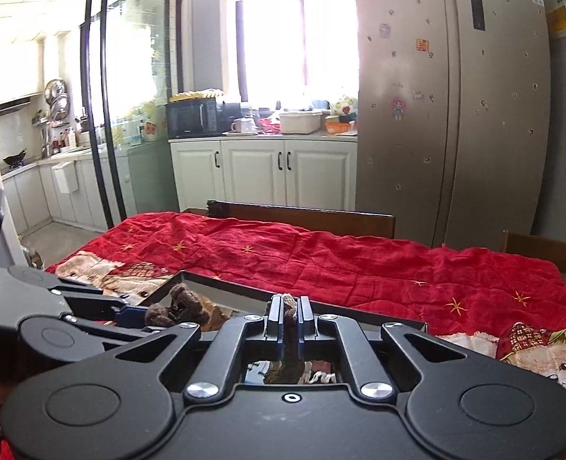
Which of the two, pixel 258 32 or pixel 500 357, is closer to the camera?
pixel 500 357

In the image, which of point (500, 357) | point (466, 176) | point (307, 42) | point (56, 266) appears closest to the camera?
point (500, 357)

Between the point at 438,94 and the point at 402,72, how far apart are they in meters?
0.177

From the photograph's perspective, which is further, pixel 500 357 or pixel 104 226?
pixel 104 226

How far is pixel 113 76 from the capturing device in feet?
5.266

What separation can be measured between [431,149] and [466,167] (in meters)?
0.183

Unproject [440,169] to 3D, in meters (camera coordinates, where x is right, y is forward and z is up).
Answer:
(0.682, 1.146, 0.266)

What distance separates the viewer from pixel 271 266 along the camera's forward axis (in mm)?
462

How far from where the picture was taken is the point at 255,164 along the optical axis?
1861 mm

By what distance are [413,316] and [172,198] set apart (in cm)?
228.9

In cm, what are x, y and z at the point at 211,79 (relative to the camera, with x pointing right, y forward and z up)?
(-57.6, 210.8, 119.8)

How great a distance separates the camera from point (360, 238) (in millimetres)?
520

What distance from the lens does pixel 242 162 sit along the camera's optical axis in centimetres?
188.7

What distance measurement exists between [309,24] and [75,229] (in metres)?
2.959

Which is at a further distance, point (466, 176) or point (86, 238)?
point (86, 238)

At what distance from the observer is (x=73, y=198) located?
8.226ft

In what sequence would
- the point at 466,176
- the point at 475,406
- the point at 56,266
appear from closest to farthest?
the point at 475,406, the point at 56,266, the point at 466,176

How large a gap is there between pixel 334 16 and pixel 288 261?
201.0cm

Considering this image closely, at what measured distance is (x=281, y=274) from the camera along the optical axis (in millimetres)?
442

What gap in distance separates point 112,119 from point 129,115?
0.213m

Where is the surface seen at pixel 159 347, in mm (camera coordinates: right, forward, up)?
(-36, 75, -33)

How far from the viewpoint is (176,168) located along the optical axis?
2.105 metres

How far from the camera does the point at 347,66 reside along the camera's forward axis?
71.29 inches
